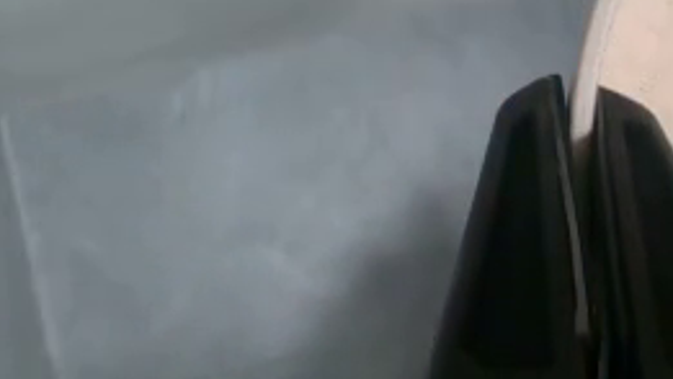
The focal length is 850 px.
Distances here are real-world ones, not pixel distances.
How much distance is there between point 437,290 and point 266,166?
16.5cm

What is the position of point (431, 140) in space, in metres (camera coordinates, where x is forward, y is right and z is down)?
(0.666, 0.077, -0.039)

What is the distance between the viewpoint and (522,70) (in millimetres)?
657

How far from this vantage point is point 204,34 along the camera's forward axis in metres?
0.518

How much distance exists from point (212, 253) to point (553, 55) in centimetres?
30.9

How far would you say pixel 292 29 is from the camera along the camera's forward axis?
1.823 ft

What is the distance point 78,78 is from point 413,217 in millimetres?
260

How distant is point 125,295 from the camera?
2.289 feet

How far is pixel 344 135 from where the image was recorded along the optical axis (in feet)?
2.208

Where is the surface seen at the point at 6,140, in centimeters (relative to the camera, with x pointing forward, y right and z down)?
(70.9, -24.7, -3.9)

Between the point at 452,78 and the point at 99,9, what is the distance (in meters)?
0.309

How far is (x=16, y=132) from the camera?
0.708 metres

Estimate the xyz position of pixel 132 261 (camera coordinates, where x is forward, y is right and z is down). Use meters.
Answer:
(0.695, -0.151, 0.055)

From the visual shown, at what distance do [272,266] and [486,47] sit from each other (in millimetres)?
241

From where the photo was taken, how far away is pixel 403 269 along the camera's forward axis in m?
0.674

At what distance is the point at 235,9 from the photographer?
0.481 meters

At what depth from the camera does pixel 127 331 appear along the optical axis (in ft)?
2.296
